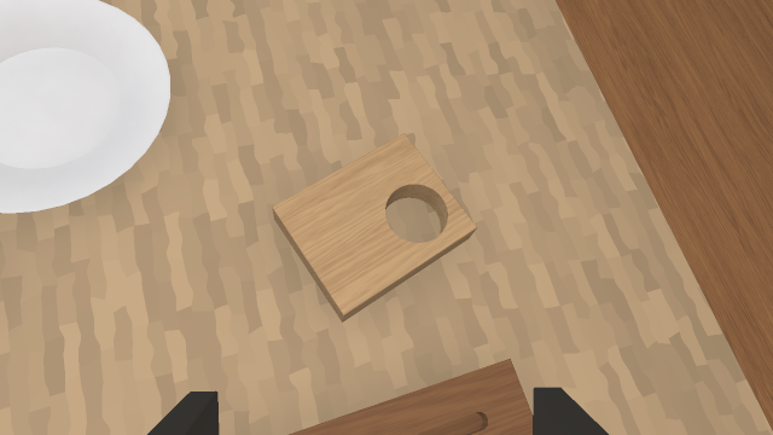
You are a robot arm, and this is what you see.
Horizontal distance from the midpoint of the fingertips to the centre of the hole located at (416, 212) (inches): 6
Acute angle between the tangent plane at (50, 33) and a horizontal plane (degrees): 23
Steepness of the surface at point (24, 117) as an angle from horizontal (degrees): 0
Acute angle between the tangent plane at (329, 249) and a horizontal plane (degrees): 0
